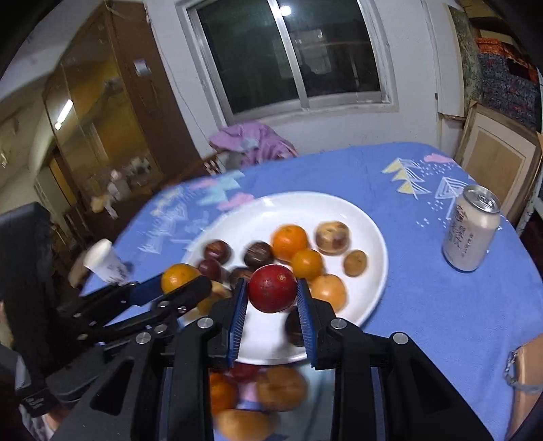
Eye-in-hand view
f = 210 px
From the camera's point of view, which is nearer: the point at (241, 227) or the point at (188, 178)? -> point at (241, 227)
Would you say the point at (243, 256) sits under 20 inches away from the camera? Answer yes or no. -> Yes
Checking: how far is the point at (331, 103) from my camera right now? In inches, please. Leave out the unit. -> 43.8
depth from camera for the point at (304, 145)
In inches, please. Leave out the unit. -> 48.8
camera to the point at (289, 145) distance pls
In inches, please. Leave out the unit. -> 37.9
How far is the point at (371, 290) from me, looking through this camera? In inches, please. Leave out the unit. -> 7.1
